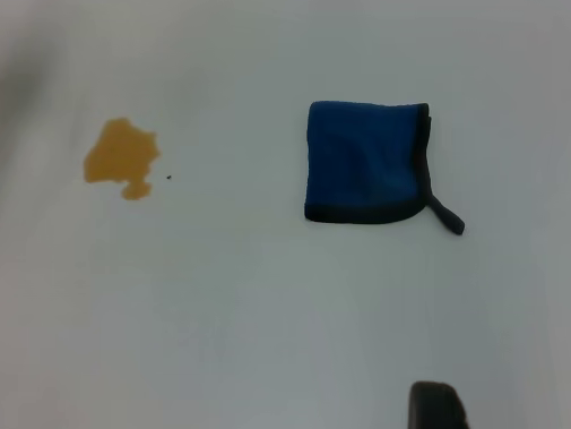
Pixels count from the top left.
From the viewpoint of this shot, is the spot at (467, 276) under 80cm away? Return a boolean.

true

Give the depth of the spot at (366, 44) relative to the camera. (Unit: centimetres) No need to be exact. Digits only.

67

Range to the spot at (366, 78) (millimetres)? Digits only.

645

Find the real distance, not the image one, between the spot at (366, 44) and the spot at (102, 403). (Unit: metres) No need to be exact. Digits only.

0.41

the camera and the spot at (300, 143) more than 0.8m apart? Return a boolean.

false

